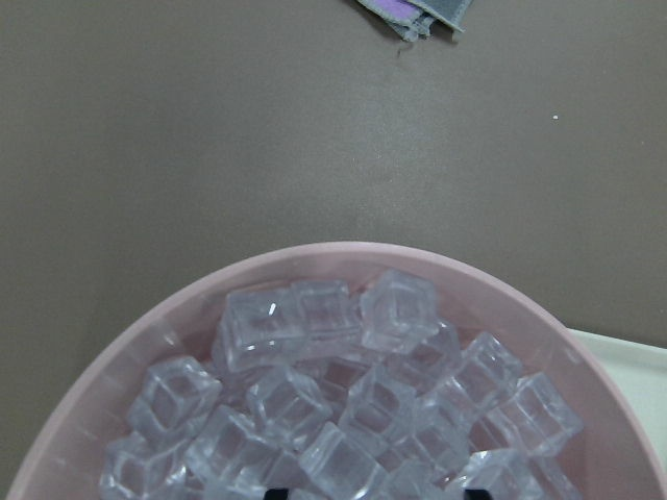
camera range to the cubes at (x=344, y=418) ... 18.5 cm
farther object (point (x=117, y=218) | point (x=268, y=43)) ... Point (x=268, y=43)
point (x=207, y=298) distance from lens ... 15.6 cm
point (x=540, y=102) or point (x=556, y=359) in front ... Point (x=556, y=359)
